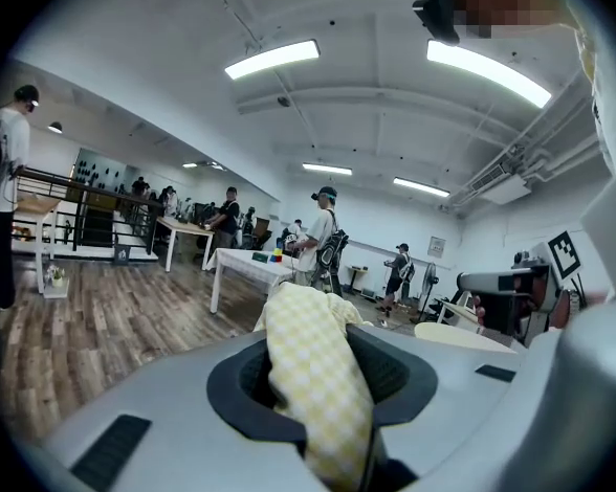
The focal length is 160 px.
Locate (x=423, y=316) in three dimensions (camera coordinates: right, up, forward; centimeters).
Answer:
(344.2, -212.8, 384.0)

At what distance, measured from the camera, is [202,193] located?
22.782ft

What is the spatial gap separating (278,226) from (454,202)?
6487 millimetres

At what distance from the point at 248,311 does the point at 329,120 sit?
4.296 metres

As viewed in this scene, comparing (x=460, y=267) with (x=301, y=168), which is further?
(x=301, y=168)

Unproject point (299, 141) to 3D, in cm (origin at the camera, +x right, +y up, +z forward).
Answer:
(-29.9, 313.7, 431.7)

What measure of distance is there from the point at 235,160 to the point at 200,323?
401.8 cm

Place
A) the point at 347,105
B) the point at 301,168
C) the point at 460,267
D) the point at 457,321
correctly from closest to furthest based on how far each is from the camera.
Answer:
the point at 347,105 < the point at 457,321 < the point at 460,267 < the point at 301,168

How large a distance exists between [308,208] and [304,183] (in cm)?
109.4

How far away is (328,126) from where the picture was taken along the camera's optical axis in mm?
3399

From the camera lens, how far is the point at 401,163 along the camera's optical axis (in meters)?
3.700

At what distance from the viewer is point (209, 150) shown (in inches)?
121.58

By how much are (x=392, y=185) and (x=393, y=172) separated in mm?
716

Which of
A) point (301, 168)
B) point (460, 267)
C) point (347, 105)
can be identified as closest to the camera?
point (347, 105)

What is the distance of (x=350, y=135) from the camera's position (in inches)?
136.85

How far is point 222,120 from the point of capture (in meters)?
3.056

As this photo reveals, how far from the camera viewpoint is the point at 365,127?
3.031m

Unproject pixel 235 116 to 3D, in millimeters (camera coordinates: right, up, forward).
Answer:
(-1910, 3319, 3279)

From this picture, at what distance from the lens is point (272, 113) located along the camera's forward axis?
3.351 meters

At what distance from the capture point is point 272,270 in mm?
1521

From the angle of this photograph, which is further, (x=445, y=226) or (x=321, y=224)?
(x=445, y=226)

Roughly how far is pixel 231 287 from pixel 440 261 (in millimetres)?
6371

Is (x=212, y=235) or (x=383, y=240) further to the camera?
(x=383, y=240)
